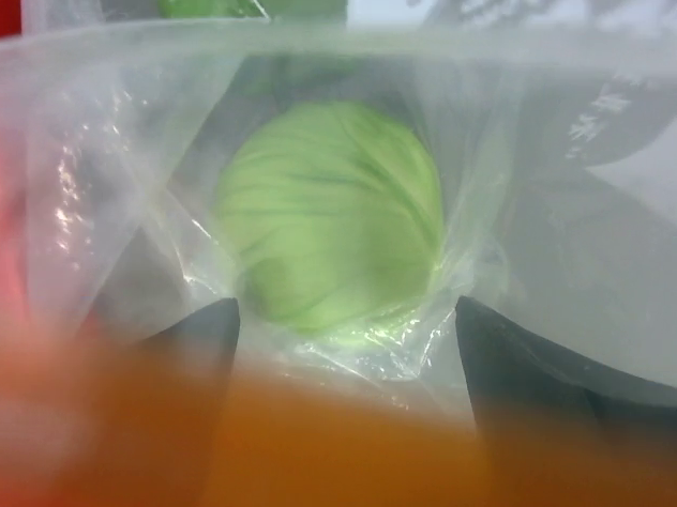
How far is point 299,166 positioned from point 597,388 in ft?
0.36

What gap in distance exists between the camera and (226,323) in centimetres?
13.5

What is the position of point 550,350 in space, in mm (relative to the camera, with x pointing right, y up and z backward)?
(48, -22, -94)

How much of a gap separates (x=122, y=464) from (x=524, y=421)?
8.1 cm

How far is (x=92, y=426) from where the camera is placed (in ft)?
0.22

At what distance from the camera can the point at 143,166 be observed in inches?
6.23

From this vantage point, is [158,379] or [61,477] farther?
[158,379]

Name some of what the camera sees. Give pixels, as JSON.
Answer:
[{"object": "pale green cabbage", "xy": [332, 216]}]

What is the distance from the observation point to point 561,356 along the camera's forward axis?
0.09m

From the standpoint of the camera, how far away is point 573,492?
0.07 m

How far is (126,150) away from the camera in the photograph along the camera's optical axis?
0.517 feet

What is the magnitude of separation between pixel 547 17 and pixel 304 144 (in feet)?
0.45

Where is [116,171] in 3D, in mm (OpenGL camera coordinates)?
(-84, 31, -158)

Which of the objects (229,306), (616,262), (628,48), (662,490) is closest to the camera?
(662,490)

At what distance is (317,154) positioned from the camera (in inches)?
5.74

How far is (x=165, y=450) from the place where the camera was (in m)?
0.09

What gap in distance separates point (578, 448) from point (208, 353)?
92 mm
